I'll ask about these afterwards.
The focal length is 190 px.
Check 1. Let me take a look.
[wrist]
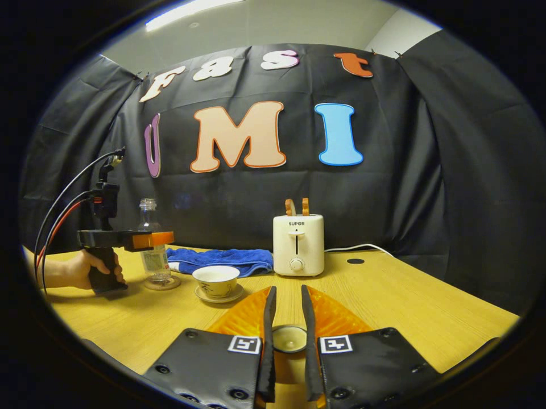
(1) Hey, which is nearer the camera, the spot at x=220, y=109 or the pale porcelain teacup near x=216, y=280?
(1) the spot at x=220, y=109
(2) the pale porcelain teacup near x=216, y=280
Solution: 2
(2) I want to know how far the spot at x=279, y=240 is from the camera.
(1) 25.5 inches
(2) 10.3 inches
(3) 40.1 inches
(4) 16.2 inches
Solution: 4
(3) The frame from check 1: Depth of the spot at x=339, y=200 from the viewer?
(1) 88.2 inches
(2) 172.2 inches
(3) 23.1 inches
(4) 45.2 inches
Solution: 3
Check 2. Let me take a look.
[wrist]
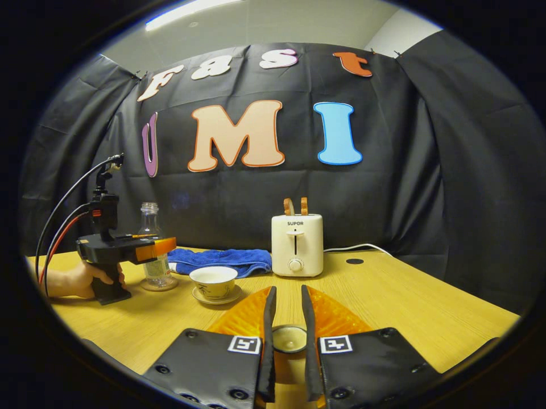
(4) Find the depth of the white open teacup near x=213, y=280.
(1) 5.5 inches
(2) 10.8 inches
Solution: 2
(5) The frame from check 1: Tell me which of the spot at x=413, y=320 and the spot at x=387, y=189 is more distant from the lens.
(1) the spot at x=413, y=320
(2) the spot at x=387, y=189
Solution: 2
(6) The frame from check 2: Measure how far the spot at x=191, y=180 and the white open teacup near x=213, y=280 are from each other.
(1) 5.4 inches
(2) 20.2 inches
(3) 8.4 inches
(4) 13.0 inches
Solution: 2
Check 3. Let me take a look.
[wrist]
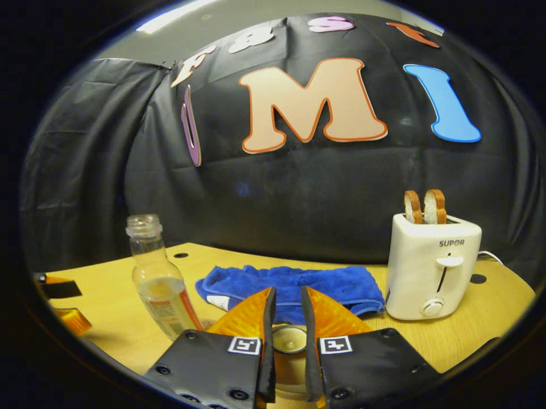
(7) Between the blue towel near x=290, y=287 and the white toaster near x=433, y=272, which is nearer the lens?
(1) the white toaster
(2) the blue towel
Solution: 1
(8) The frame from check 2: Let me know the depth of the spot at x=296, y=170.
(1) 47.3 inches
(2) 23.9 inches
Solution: 2
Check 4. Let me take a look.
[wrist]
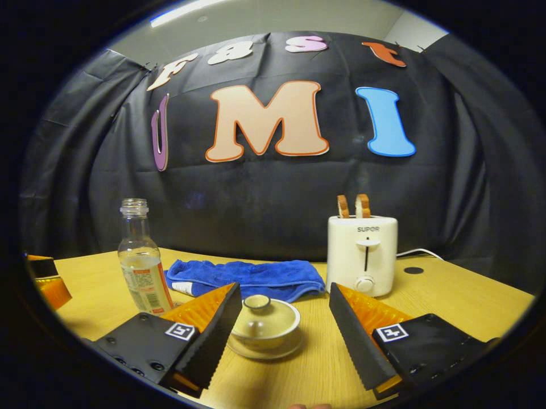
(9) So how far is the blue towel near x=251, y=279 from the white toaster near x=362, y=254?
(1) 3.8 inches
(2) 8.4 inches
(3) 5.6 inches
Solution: 2
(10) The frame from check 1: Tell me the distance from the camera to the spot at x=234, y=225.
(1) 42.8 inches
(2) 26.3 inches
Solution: 2
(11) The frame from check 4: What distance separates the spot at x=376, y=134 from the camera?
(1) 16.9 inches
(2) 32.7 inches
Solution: 1
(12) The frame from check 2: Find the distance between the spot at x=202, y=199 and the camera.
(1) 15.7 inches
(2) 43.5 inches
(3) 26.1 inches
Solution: 3
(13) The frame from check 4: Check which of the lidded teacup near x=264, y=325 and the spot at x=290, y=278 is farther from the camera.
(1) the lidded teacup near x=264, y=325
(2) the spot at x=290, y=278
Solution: 2
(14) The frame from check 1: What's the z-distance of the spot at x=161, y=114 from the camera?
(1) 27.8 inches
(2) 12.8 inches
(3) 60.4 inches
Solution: 1
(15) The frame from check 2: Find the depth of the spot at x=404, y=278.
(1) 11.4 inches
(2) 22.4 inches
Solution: 1
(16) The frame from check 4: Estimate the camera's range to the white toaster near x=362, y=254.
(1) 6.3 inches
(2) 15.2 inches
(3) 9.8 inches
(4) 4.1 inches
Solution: 3
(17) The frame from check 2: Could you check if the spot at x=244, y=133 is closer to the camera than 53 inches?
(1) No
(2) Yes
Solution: 2
